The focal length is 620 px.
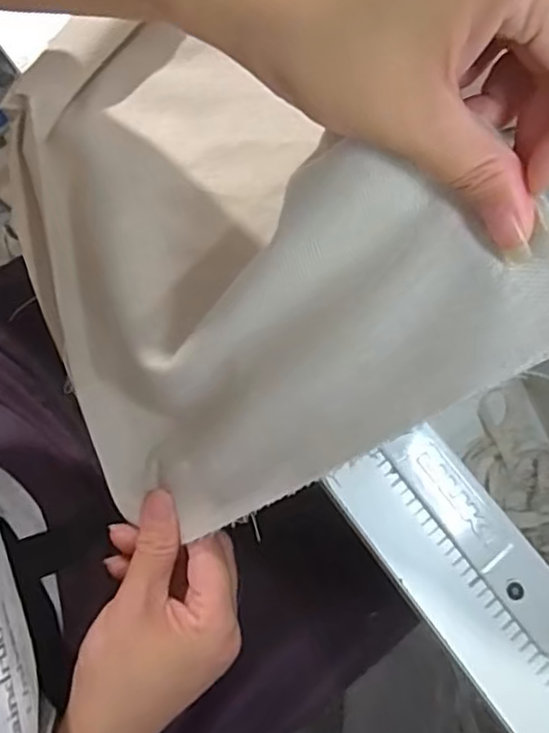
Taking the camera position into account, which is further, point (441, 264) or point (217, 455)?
point (217, 455)

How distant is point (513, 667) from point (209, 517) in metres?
0.146

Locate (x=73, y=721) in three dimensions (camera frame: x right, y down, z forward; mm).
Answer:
(-93, 160, 318)

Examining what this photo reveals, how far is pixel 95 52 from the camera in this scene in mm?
296

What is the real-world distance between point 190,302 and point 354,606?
0.242 m

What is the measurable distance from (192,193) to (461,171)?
15.9 centimetres

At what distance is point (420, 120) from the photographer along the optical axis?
16.7cm

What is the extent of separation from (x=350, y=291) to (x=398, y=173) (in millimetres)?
53

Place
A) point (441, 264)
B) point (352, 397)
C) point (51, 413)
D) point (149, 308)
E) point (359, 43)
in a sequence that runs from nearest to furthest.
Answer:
point (359, 43) < point (441, 264) < point (352, 397) < point (149, 308) < point (51, 413)

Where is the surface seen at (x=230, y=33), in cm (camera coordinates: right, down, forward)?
(-1.2, -9.3, 16.1)

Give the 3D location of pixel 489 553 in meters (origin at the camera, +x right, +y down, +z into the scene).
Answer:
(0.090, 0.075, 0.272)

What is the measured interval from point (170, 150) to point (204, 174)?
0.90 inches

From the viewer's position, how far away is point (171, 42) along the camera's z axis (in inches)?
12.33

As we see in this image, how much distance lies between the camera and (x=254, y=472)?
0.296 meters

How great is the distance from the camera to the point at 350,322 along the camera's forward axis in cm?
23.9

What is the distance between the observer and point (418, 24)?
0.148 meters

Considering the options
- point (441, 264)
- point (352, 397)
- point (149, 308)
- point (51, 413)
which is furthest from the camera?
point (51, 413)

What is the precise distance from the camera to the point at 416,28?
14.9 centimetres

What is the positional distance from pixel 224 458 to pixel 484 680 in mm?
139

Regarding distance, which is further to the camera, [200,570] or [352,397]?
[200,570]

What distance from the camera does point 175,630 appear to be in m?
0.323

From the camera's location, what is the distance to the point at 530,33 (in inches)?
5.71

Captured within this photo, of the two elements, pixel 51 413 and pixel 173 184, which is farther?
pixel 51 413
